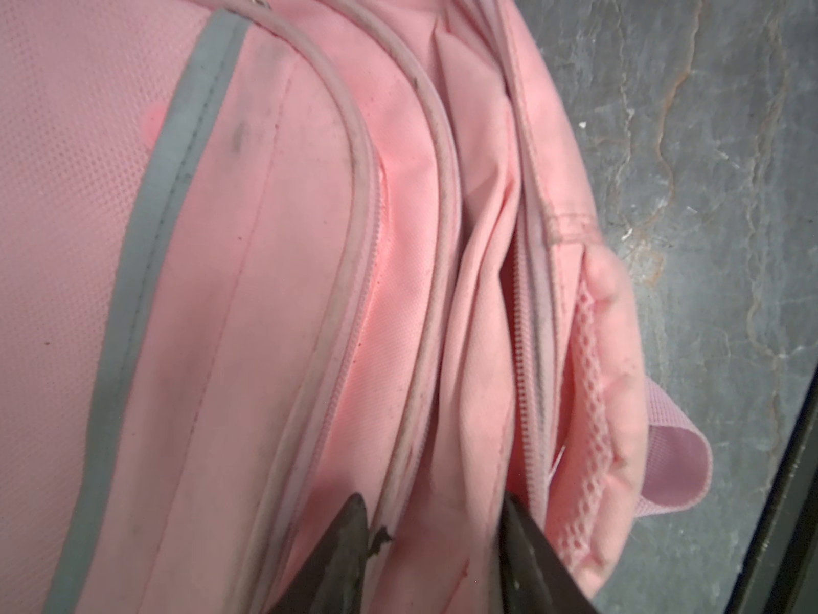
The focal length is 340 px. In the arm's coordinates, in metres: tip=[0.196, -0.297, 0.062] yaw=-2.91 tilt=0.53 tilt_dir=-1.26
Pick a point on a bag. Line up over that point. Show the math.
Bag: pixel (289, 286)
Going straight down, the gripper lands at: (437, 443)
Gap right in the image ~ -0.040 m
Gap up in the image ~ 0.058 m
Image right, in the arm's axes = (cos(yaw), sin(yaw)) = (cos(-2.91), sin(-2.91)) = (-0.973, -0.230)
Image up, in the arm's axes = (-sin(yaw), cos(yaw)) = (0.230, -0.973)
Move = gap right * image right + gap up * image up = -0.040 * (-0.973, -0.230) + 0.058 * (0.230, -0.973) = (0.052, -0.047) m
New position = tip + move = (0.196, -0.297) + (0.052, -0.047) = (0.248, -0.344) m
Length of the move = sqrt(0.052**2 + (-0.047)**2) = 0.070 m
Lined up before moving (within 0.02 m)? 0.070 >= 0.02, so no
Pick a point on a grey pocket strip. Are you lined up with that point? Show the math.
Grey pocket strip: pixel (204, 82)
Going straight down, the gripper lands at: (437, 443)
Gap right in the image ~ -0.066 m
Gap up in the image ~ 0.114 m
Image right, in the arm's axes = (cos(yaw), sin(yaw)) = (cos(-2.91), sin(-2.91)) = (-0.973, -0.230)
Image up, in the arm's axes = (-sin(yaw), cos(yaw)) = (0.230, -0.973)
Move = gap right * image right + gap up * image up = -0.066 * (-0.973, -0.230) + 0.114 * (0.230, -0.973) = (0.090, -0.096) m
New position = tip + move = (0.196, -0.297) + (0.090, -0.096) = (0.286, -0.393) m
Length of the move = sqrt(0.090**2 + (-0.096)**2) = 0.132 m
Lined up (within 0.02 m)? 0.132 >= 0.02, so no
